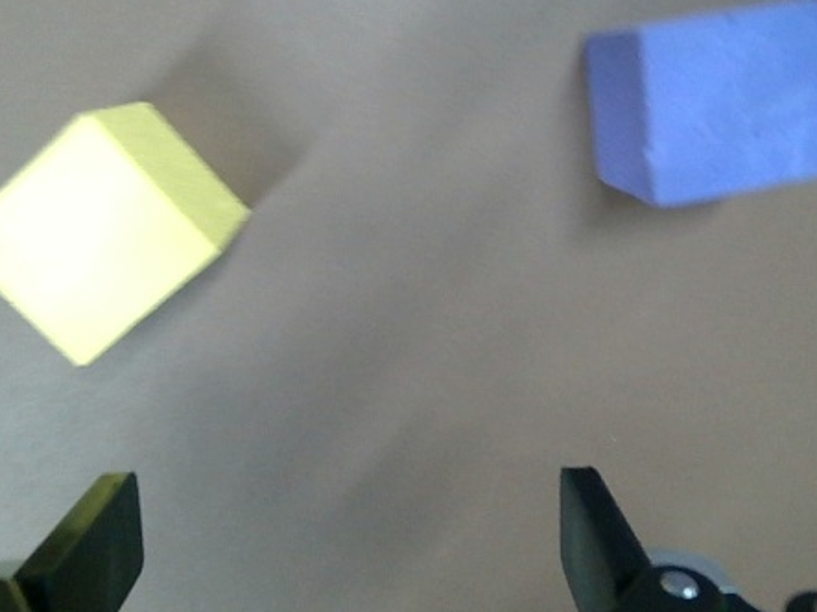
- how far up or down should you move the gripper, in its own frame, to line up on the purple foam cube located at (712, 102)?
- Up: 0.089 meters.
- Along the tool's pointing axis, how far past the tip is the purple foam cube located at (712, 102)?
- 0.077 meters.
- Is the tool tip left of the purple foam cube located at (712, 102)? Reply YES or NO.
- YES.
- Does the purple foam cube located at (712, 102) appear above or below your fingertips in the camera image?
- Above.
